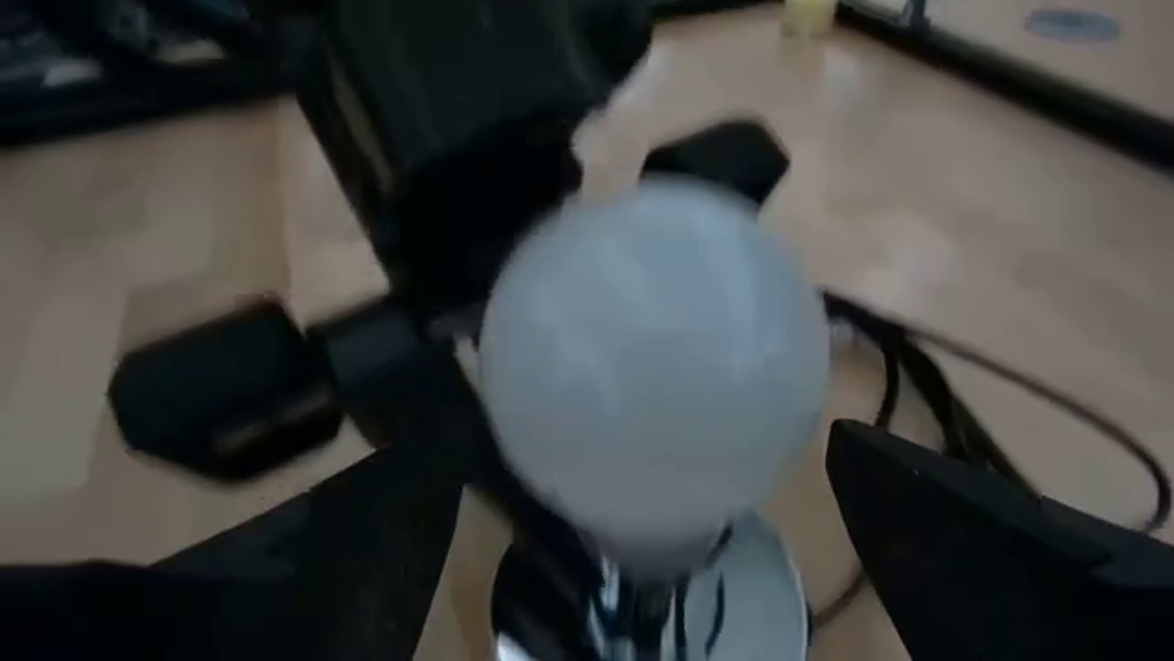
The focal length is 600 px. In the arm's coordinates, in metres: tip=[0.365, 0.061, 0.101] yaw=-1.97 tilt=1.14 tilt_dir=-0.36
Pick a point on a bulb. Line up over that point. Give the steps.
Bulb: at (653, 331)
Spot straight below the gripper: (647, 613)
Offset right in the image ~ 0.000 m
Offset up in the image ~ -0.001 m
Image right, in the arm's axes = (cos(yaw), sin(yaw)) = (cos(-1.97), sin(-1.97)) = (-0.389, -0.921)
Image up, in the arm's axes = (-sin(yaw), cos(yaw)) = (0.921, -0.389)
Move = offset right * image right + offset up * image up = 0.000 * (-0.389, -0.921) + (-0.001) * (0.921, -0.389) = (-0.001, 0.000) m
New position = tip + move = (0.365, 0.061) + (-0.001, 0.000) = (0.364, 0.061) m
Length of the move = sqrt((-0.001)**2 + 0.000**2) = 0.001 m
Already lined up (within 0.02 m)? 0.001 < 0.02, so yes
